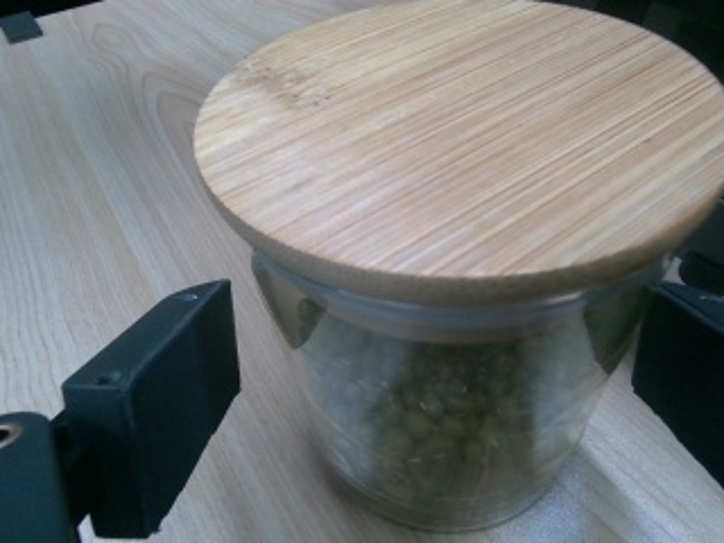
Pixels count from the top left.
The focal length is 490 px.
<question>What is the depth value of the green-bean jar near (460, 295)?
Options: 0.028 metres | 0.050 metres</question>
<answer>0.050 metres</answer>
<question>Estimate how far pixel (46, 374) lies from the green-bean jar near (460, 295) in the physical scene.
Options: 0.160 metres | 0.085 metres</question>
<answer>0.160 metres</answer>
<question>is pixel (428, 349) nearer to camera compared to pixel (46, 374)
Options: No | Yes</question>
<answer>Yes</answer>
<question>Compute the depth of pixel (666, 485) in camera coordinates.
Options: 0.226 metres | 0.121 metres</question>
<answer>0.121 metres</answer>
<question>Judging from the image, how far is pixel (254, 512) from pixel (107, 297)?
Options: 0.047 metres | 0.098 metres</question>
<answer>0.098 metres</answer>
<question>Measure pixel (428, 349) to pixel (116, 191), straight line.
Options: 0.203 metres | 0.120 metres | 0.071 metres | 0.042 metres</question>
<answer>0.203 metres</answer>
<question>Does pixel (116, 191) lie beyond 0.4 metres of the camera?
Options: Yes | No</question>
<answer>No</answer>
<question>How much more remote from the camera is pixel (107, 297) than pixel (569, 46)?
Options: 0.102 metres | 0.185 metres</question>
<answer>0.102 metres</answer>
